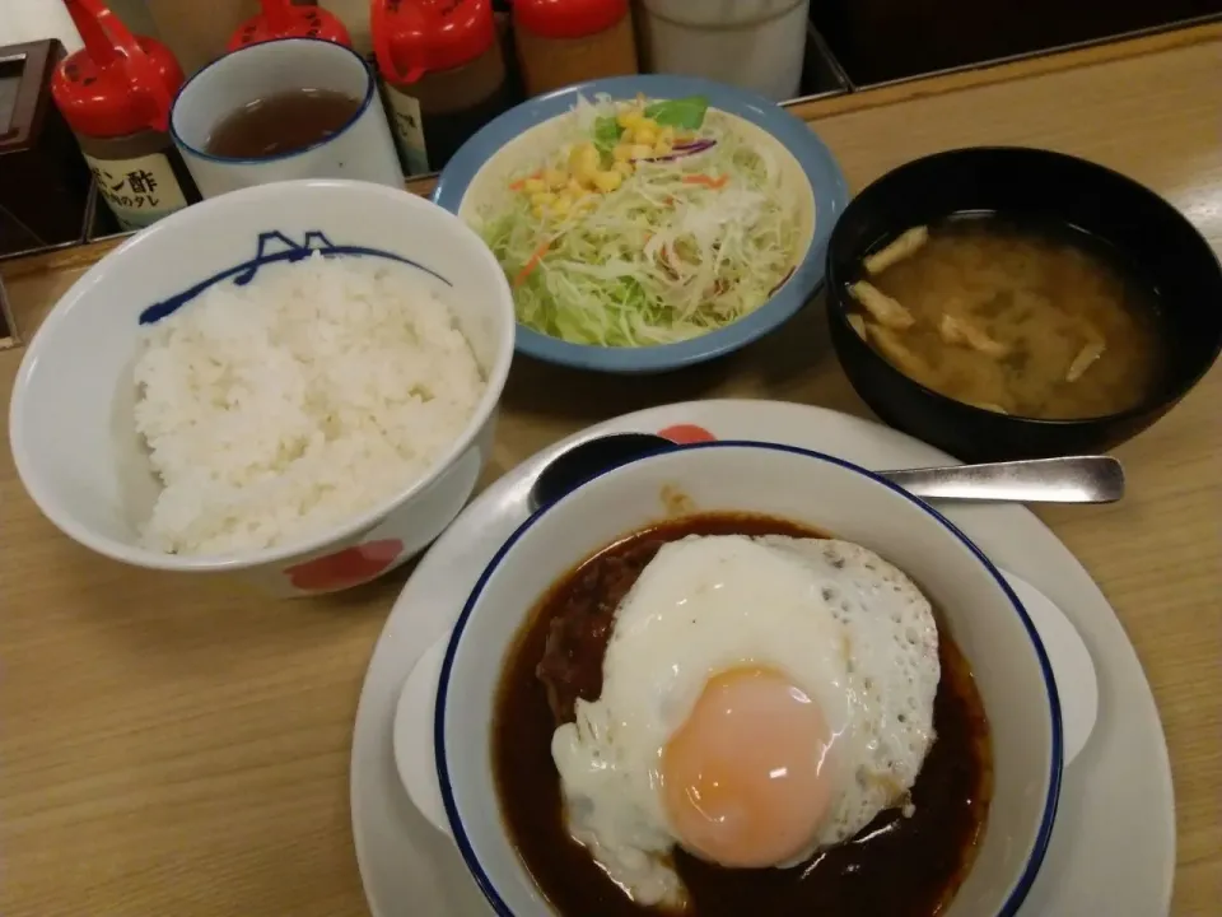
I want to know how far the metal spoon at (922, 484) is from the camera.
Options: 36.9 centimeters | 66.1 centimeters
36.9 centimeters
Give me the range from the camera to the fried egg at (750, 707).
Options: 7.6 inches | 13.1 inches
13.1 inches
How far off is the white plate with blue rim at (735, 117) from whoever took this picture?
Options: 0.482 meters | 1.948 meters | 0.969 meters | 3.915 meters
0.482 meters
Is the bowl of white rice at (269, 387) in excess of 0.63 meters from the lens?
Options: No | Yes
No
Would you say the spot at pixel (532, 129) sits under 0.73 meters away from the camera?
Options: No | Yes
Yes
